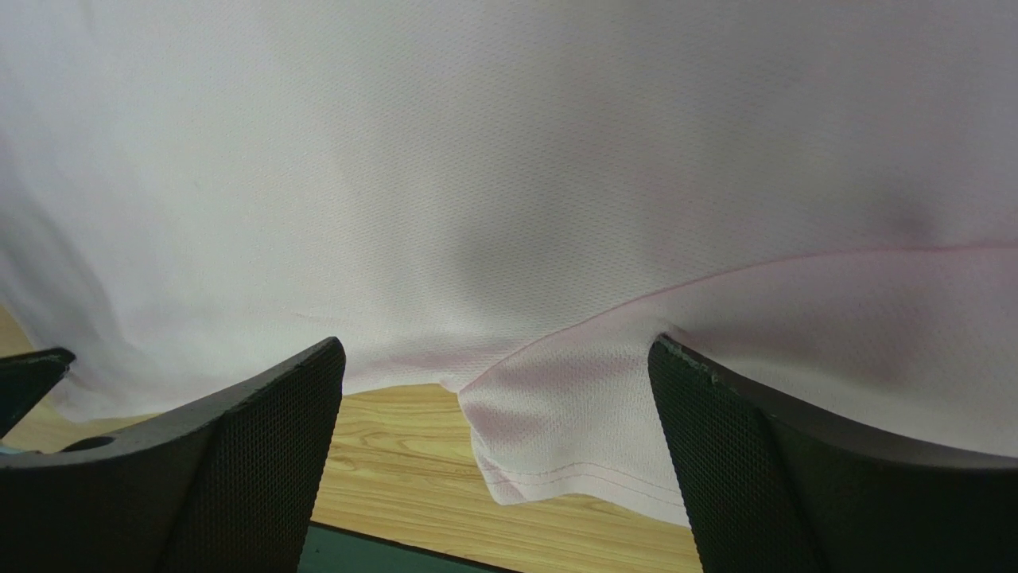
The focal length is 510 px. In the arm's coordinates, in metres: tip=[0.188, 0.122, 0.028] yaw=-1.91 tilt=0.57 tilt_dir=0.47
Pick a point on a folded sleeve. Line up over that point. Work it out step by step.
Folded sleeve: pixel (574, 430)
Where the gripper would land: (528, 310)
Offset right in the image ≈ 0.019 m
Offset up in the image ≈ -0.046 m
Image right, in the arm's axes = (cos(yaw), sin(yaw)) = (cos(-1.91), sin(-1.91)) = (-0.333, -0.943)
Image up, in the arm's axes = (-sin(yaw), cos(yaw)) = (0.943, -0.333)
Move = offset right * image right + offset up * image up = 0.019 * (-0.333, -0.943) + (-0.046) * (0.943, -0.333) = (-0.050, -0.003) m
Target = tip + move = (0.188, 0.122) + (-0.050, -0.003) = (0.138, 0.119) m
Length of the move = sqrt((-0.050)^2 + (-0.003)^2) = 0.050 m
Lined up to begin with (within 0.02 m)? 0.050 >= 0.02, so no
